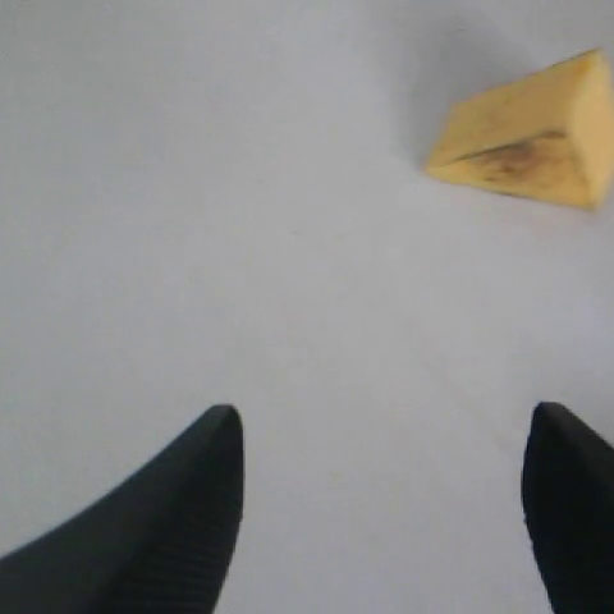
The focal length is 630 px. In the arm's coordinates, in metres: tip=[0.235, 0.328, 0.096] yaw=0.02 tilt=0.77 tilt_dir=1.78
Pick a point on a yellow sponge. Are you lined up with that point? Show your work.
Yellow sponge: at (540, 137)
Spot straight below the gripper: (429, 488)
Offset right in the picture ≈ 0.041 m
Offset up in the picture ≈ 0.104 m
Picture right, in the arm's axes = (cos(yaw), sin(yaw)) = (cos(0.02), sin(0.02)) = (1.000, 0.020)
Picture up, in the arm's axes = (-sin(yaw), cos(yaw)) = (-0.020, 1.000)
Move = offset right · picture right + offset up · picture up = 0.041 · (1.000, 0.020) + 0.104 · (-0.020, 1.000) = (0.039, 0.105) m
Goal = tip + move = (0.235, 0.328) + (0.039, 0.105) = (0.274, 0.433) m
Length of the move = √(0.039² + 0.105²) = 0.112 m
Lined up (within 0.02 m)? 0.112 ≥ 0.02, so no
